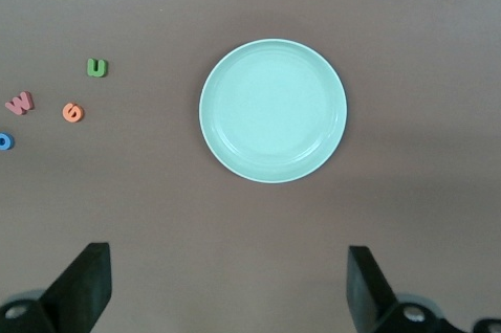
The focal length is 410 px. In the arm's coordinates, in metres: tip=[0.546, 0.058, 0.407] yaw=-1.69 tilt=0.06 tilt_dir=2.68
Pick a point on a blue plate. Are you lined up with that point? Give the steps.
Blue plate: at (274, 106)
Going straight down, the gripper lands at: (254, 101)
Offset right in the image ≈ 0.028 m
Offset up in the image ≈ -0.008 m
Image right, in the arm's axes = (cos(yaw), sin(yaw)) = (cos(-1.69), sin(-1.69)) = (-0.119, -0.993)
Image up, in the arm's axes = (-sin(yaw), cos(yaw)) = (0.993, -0.119)
Move = offset right × image right + offset up × image up = 0.028 × (-0.119, -0.993) + (-0.008) × (0.993, -0.119) = (-0.011, -0.027) m
New position = tip + move = (0.546, 0.058) + (-0.011, -0.027) = (0.535, 0.031) m
Length of the move = √((-0.011)² + (-0.027)²) = 0.029 m
Lined up (within 0.02 m)? 0.029 ≥ 0.02, so no
